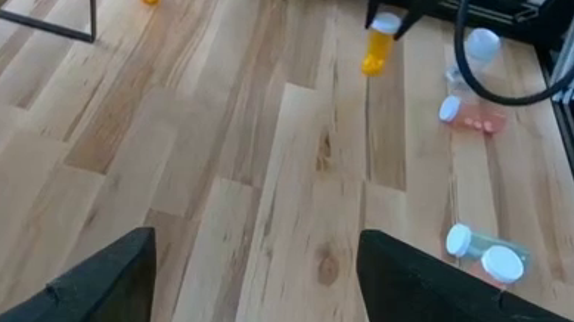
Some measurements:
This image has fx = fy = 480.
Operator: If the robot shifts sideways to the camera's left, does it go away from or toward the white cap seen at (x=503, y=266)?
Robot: away from
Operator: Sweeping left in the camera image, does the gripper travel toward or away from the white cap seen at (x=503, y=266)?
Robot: away from
